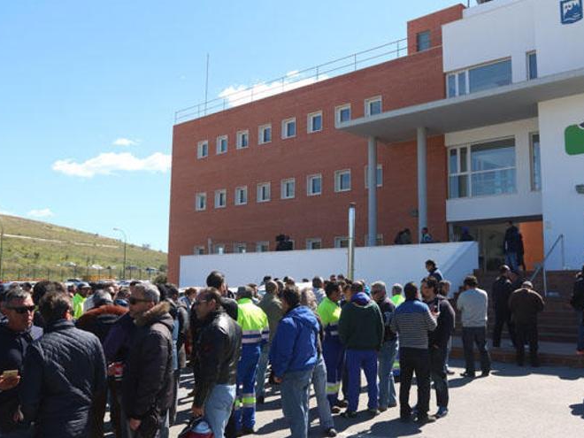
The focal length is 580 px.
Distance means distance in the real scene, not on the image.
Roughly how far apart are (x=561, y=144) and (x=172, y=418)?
15.8 metres

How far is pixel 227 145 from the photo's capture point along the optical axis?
3169 cm

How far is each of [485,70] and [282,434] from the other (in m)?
17.9

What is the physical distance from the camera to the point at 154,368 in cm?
438

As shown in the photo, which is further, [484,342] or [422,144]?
[422,144]

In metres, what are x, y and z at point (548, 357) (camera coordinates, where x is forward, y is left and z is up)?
(11.12, -4.94, -2.68)

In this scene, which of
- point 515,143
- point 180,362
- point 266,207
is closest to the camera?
point 180,362

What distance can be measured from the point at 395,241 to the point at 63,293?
1728cm

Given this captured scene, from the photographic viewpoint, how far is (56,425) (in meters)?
3.88

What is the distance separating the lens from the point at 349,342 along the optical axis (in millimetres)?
7701

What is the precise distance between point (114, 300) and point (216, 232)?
23118mm

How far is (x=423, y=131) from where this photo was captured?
2079 centimetres

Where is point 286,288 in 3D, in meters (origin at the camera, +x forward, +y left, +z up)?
(6.57, 0.06, -0.79)

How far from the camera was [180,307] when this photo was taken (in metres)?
7.52

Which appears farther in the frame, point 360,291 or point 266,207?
point 266,207

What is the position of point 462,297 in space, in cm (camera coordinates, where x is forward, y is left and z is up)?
(1068, -315, -145)

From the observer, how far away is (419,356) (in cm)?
750

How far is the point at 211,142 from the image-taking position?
32.7 metres

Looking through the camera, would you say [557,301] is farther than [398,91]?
No

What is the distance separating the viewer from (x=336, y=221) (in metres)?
25.6

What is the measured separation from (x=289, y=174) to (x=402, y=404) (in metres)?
21.1

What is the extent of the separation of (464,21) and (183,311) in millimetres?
18590

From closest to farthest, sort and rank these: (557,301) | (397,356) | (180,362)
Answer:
(180,362), (397,356), (557,301)
